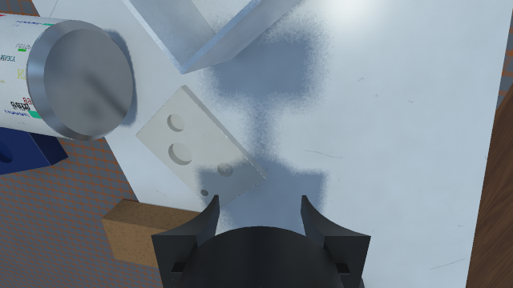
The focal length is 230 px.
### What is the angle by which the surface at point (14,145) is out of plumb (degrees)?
90

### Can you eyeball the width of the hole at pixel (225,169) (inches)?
0.6

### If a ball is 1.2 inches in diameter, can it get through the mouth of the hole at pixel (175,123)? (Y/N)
N

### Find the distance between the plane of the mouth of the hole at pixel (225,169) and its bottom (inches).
0.2

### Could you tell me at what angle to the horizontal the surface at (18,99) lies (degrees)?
1

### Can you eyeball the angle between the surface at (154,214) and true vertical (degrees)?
0

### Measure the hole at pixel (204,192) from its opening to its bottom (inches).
0.2

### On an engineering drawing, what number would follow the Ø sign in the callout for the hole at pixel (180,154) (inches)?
0.9

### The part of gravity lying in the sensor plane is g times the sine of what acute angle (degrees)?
27

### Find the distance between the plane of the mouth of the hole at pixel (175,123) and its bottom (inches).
0.2

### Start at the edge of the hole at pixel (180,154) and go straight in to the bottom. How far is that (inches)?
0.3

